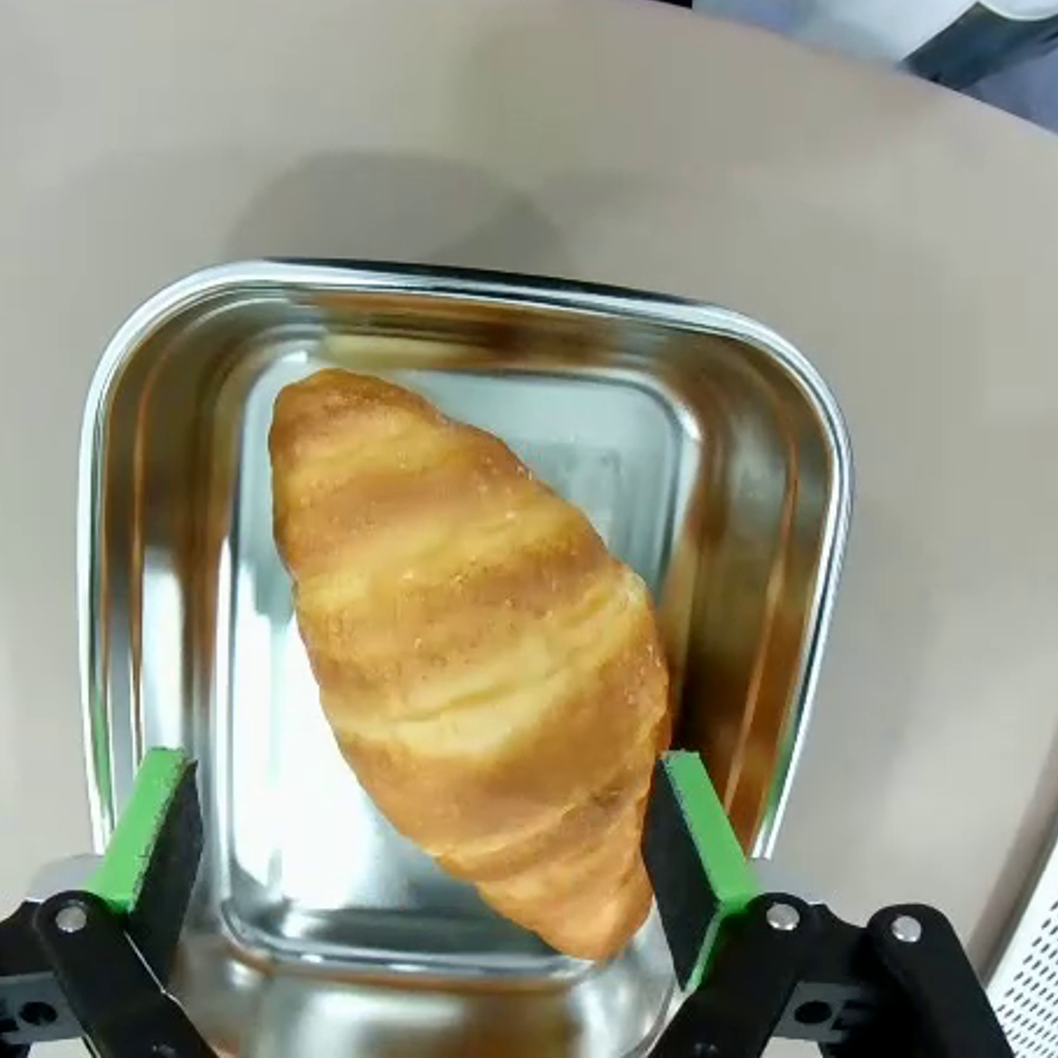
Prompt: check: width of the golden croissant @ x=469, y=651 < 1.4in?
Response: No

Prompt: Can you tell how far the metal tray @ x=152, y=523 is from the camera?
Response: 6.0in

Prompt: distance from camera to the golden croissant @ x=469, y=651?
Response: 5.5in

